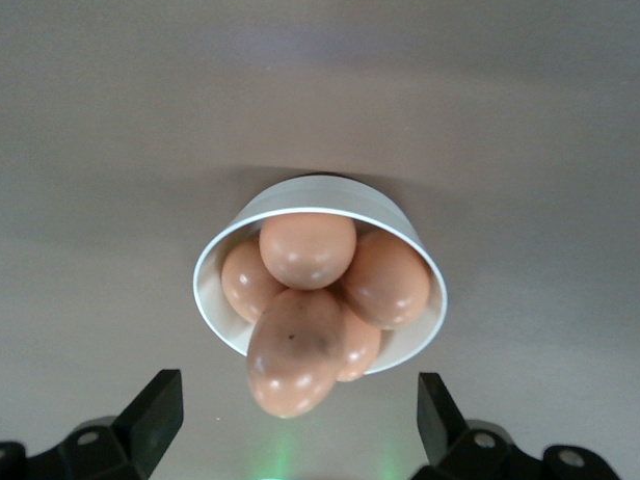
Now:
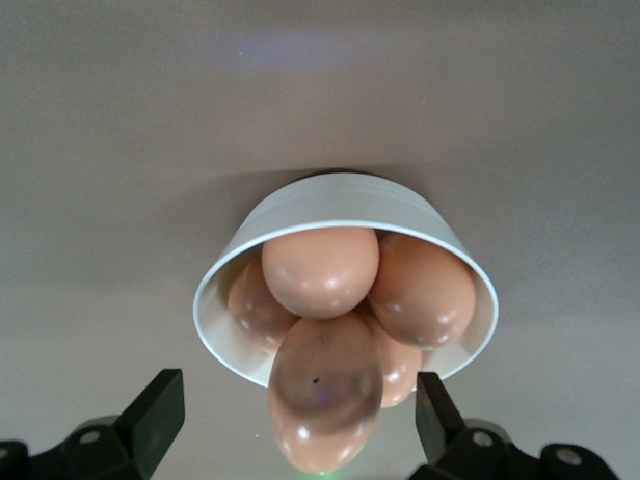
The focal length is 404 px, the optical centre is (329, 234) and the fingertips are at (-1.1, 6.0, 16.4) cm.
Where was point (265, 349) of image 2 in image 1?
[248, 318]
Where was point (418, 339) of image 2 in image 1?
[378, 317]
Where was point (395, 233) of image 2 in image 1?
[372, 228]
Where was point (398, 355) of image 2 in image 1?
[360, 335]
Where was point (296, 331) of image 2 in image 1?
[279, 299]
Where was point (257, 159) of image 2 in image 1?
[264, 154]
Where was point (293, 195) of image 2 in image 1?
[291, 187]
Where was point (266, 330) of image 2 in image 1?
[252, 301]
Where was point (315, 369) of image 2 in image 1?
[291, 327]
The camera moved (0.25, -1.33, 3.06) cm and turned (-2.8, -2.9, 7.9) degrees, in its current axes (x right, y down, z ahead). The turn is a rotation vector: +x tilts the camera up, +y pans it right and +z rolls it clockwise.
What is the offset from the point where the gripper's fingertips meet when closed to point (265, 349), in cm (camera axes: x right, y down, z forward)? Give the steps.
Same point in image 1: (248, 318)
Lens distortion: small
Without the rotation = (248, 318) rotated by (2.8, 2.9, -7.9) degrees = (280, 306)
Parallax in y = 306 − 349 = -43 px
Pixels from centre = 306 − 234 = 72 px
Depth = (focal length × move down − pixels from centre × move ahead) / parallax = (404 × (-1.33) − 72 × 3.06) / (-43) = (-537.32 − 220.32) / (-43) = -757.64 / (-43) = 17.6 cm
Right of the camera = (x − centre x) × depth / focal length = (265 − 329) × 17.6 / 404 = -2.8 cm
Down from the camera = (y − centre y) × depth / focal length = (349 − 234) × 17.6 / 404 = 5.0 cm
Offset = (right, down, depth) − fingertips = (-2.8, 5.0, 17.6) − (-1.1, 6.0, 16.4) = (-1.7, -1.0, 1.2) cm
Between the fingers? maybe
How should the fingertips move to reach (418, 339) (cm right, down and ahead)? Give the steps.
Same point in image 1: (378, 317)
Lens distortion: small
Without the rotation = (378, 317) rotated by (2.8, 2.9, -7.9) degrees = (408, 288)
Parallax in y = 288 − 339 = -51 px
Pixels from centre = 288 − 234 = 54 px
Depth = (focal length × move down − pixels from centre × move ahead) / parallax = (404 × (-1.33) − 54 × 3.06) / (-51) = (-537.32 − 165.24) / (-51) = -702.56 / (-51) = 13.8 cm
Right of the camera = (x − centre x) × depth / focal length = (418 − 329) × 13.8 / 404 = 3.0 cm
Down from the camera = (y − centre y) × depth / focal length = (339 − 234) × 13.8 / 404 = 3.6 cm
Offset = (right, down, depth) − fingertips = (3.0, 3.6, 13.8) − (-1.1, 6.0, 16.4) = (4.1, -2.4, -2.6) cm
Between the fingers? no
